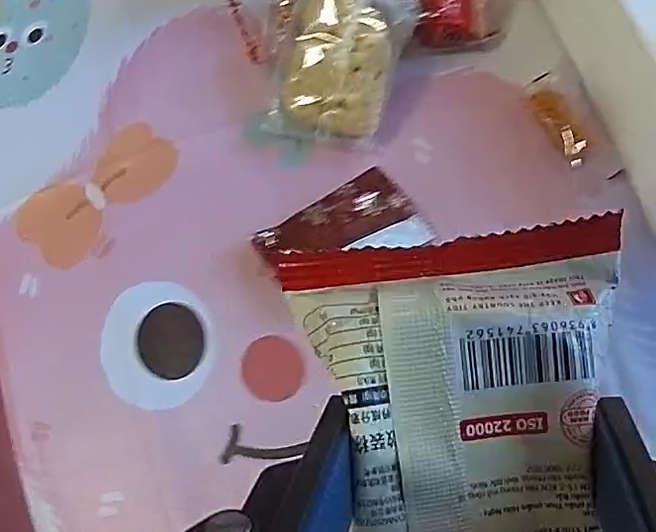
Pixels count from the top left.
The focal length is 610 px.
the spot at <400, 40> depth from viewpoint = 12.2 inches
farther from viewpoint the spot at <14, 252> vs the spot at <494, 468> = The spot at <14, 252>
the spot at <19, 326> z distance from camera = 12.9 inches
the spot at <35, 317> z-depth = 12.9 inches
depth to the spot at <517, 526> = 4.0 inches
